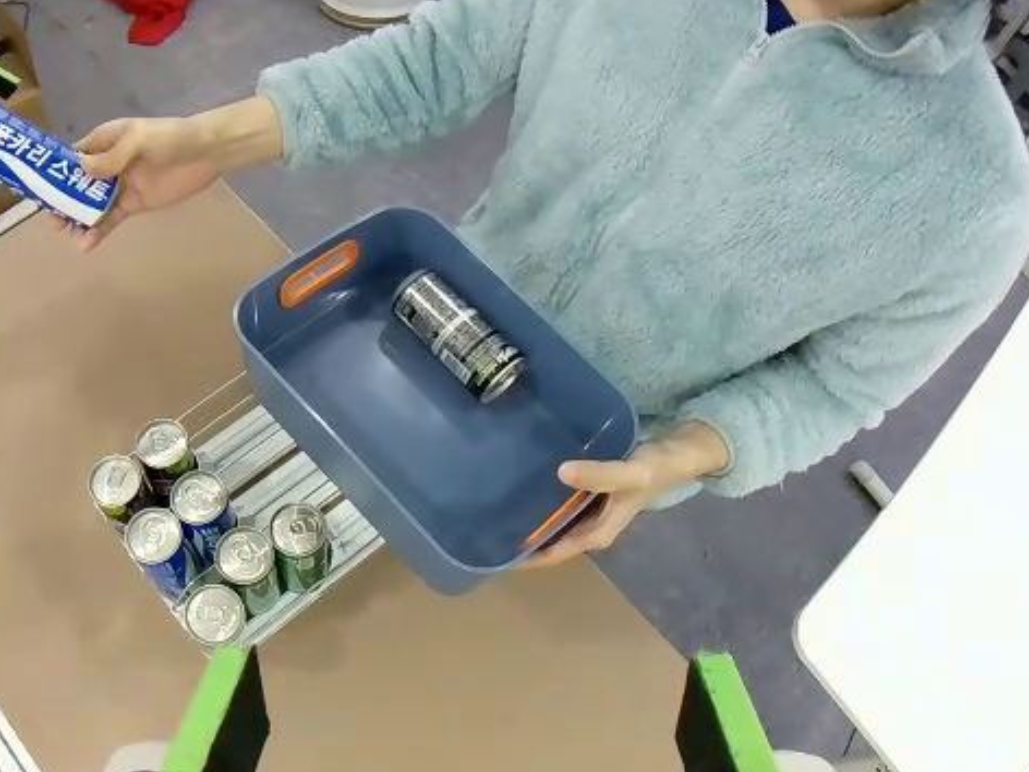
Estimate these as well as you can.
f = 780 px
[request] Along whichever side is longest, how long is the Pepsi can seen at (201,502)? Tell me briefly.
[reply] around 0.066 m
